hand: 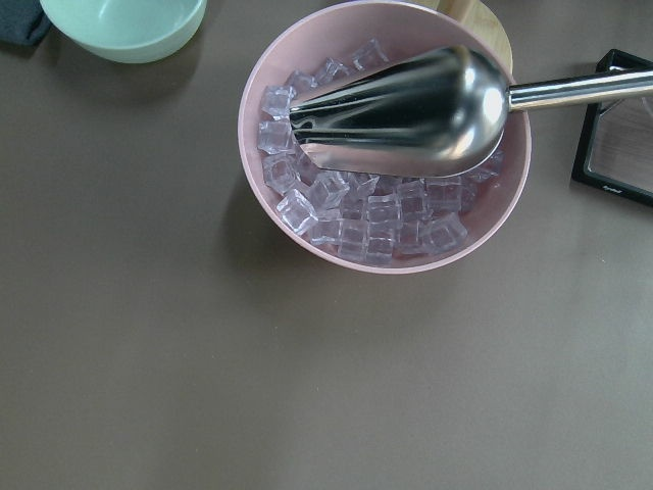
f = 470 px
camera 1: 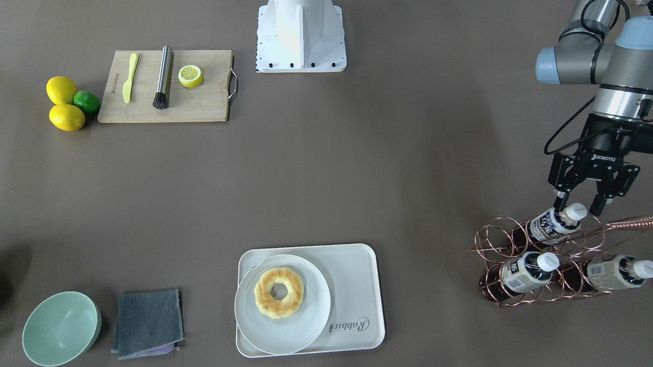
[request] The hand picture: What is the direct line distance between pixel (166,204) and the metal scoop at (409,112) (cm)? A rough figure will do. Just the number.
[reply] 21
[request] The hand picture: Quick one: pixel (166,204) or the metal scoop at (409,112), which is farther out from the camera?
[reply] pixel (166,204)
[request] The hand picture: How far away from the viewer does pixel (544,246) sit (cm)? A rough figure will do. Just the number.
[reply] 41
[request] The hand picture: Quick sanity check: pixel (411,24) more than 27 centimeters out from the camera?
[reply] Yes.
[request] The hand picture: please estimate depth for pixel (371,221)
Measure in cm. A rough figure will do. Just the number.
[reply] 35
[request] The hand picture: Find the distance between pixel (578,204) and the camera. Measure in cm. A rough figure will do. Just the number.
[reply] 42
